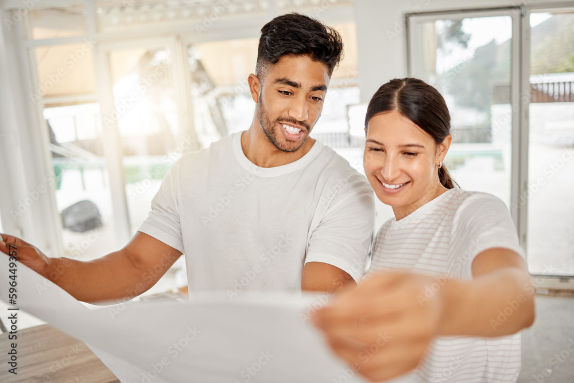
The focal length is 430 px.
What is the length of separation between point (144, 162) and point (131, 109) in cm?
64

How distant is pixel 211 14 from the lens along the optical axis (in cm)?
465

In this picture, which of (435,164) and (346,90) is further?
(346,90)

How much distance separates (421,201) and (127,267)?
826 millimetres

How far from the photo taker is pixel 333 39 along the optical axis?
1.24m

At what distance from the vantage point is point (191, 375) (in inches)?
27.5

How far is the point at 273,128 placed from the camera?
1282 millimetres

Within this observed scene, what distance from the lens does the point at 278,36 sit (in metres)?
1.24

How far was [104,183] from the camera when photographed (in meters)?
5.41

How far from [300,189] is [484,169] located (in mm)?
3758

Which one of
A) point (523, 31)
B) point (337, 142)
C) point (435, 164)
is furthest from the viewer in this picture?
point (337, 142)

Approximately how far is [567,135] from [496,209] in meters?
4.17

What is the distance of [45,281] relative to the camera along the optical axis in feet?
2.59

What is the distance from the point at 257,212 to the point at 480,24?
150 inches

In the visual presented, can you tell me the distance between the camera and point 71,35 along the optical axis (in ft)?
16.6

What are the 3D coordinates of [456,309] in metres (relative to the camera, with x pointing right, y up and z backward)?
(0.18, -0.13, -0.47)

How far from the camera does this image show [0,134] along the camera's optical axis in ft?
17.5

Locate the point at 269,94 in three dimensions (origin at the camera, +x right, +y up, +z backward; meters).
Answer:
(-0.05, 0.29, -1.29)

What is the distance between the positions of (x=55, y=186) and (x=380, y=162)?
554 cm

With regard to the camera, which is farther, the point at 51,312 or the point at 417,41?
the point at 417,41

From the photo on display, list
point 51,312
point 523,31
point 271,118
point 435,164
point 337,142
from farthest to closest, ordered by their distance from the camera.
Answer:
point 337,142
point 523,31
point 271,118
point 435,164
point 51,312

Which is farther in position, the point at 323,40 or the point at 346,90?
the point at 346,90

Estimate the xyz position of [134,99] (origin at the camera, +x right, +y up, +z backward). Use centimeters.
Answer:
(-179, 108, -506)
